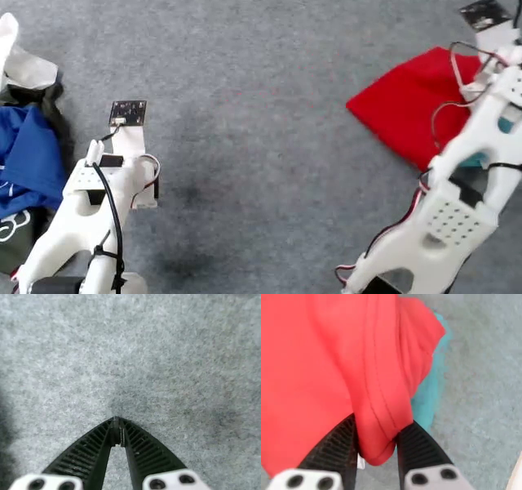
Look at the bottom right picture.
distance camera the teal shirt seen at (x=430, y=404)
A rough figure will do. Don't use digits.

two hundred twenty-nine millimetres

How far off is the point at (x=445, y=337) from the teal shirt seen at (x=430, y=404)? A rough figure will do. Don't use digits.

eighty-one millimetres

What distance is the point at (x=448, y=476) from the camera at? A rough figure will do. Don't use digits.

seventy-eight millimetres

In this image, which is closer: the point at (x=471, y=447) or the point at (x=445, y=337)?

the point at (x=445, y=337)

